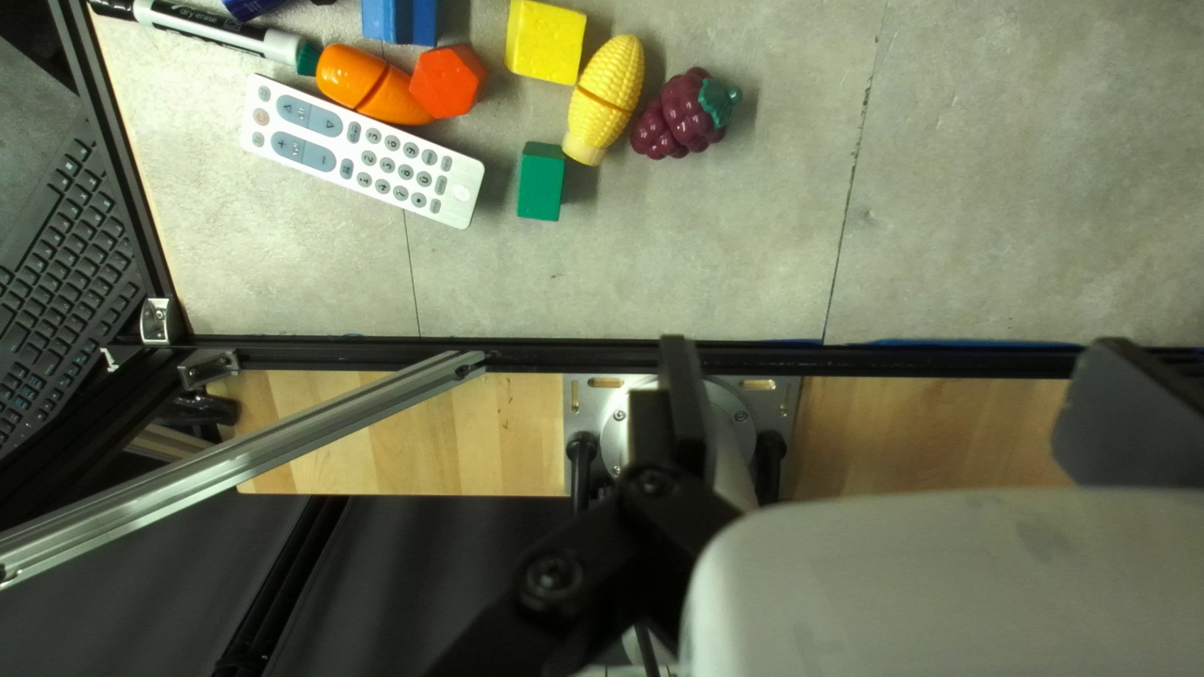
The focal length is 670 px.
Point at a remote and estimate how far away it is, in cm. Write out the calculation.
Position in the image: (323, 140)
Opposite edges: (245, 109), (476, 198)
Apparent size = sqrt((476 - 245)^2 + (198 - 109)^2) = 248 px
Actual size: about 14.9 cm
Distance = focal length * actual size / apparent size = 670 * 14.9 / 248 = 40.3 cm
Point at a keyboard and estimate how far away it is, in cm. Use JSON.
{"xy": [69, 269], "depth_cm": 48.1}
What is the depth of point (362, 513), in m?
1.15
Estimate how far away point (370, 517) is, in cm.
114.8
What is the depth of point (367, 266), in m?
0.48
